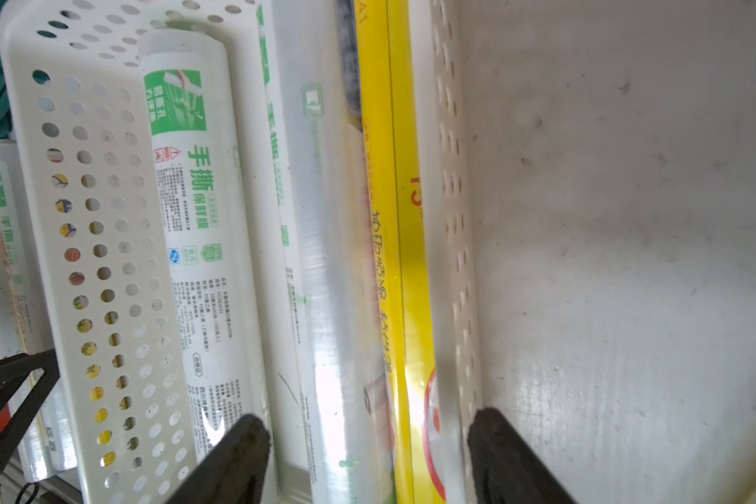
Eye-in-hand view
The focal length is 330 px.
After mirroring the image left-to-right, on which side of the gripper, right or left, would the green-and-white plastic wrap roll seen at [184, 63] sit?
Right.
If only the right half of the picture were kept, would the part of the white perforated basket seen at [79, 13] be cropped out?
Yes.
To push the green-and-white plastic wrap roll off the farther of the photo's left and right edges, which side of it do I poke, left or right?
Left.
